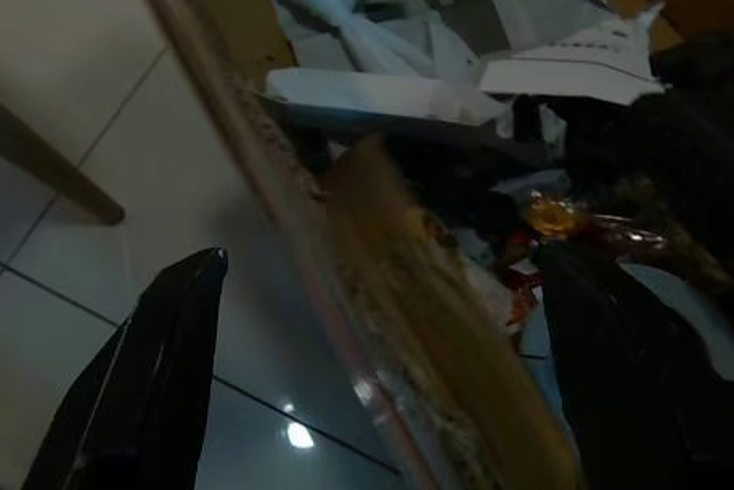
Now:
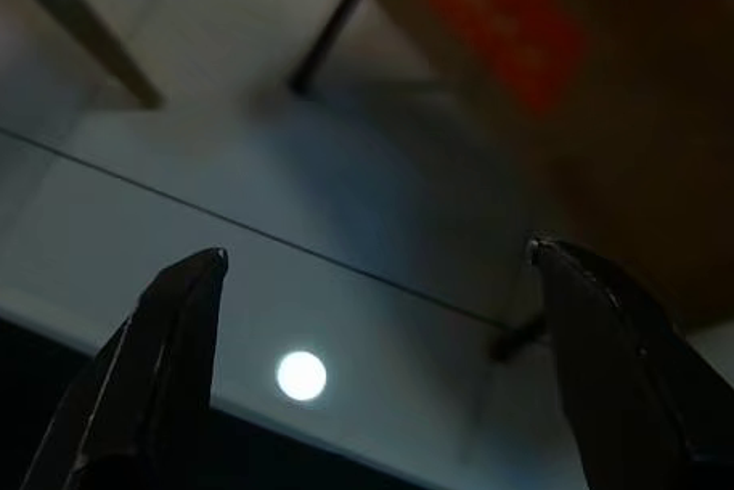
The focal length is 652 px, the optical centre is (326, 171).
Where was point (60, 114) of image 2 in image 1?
[15, 225]
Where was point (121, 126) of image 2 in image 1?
[76, 241]
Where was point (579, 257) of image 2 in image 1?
on the gripper
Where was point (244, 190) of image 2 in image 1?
hidden
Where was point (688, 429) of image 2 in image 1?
on the gripper
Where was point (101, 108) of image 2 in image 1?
[59, 220]
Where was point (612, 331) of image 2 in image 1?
on the gripper
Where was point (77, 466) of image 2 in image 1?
on the gripper
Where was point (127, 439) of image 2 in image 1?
on the gripper
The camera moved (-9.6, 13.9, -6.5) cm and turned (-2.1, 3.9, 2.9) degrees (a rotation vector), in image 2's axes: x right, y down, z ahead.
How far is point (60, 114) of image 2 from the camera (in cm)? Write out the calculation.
Match in image 1: (15, 225)
Lens distortion: small
With the camera's turn undone = (15, 225) rotated by (2.1, -3.9, -2.9) degrees = (-38, 220)
Parallax in y = 220 − 114 = 106 px
Pixels from centre = 220 − 171 = 49 px
Depth = (focal length × move down − pixels from centre × move ahead) ÷ parallax = (652 × 13.9 − 49 × (-6.5)) ÷ 106 = (9062.8 − (-318.5)) ÷ 106 = 9381.3 ÷ 106 = 88.5 cm
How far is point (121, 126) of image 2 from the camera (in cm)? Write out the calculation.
Match in image 1: (76, 241)
Lens distortion: small
With the camera's turn undone = (76, 241) rotated by (2.1, -3.9, -2.9) degrees = (28, 233)
Parallax in y = 233 − 126 = 107 px
Pixels from centre = 233 − 171 = 62 px
Depth = (focal length × move down − pixels from centre × move ahead) ÷ parallax = (652 × 13.9 − 62 × (-6.5)) ÷ 107 = (9062.8 − (-403)) ÷ 107 = 9465.8 ÷ 107 = 88.5 cm
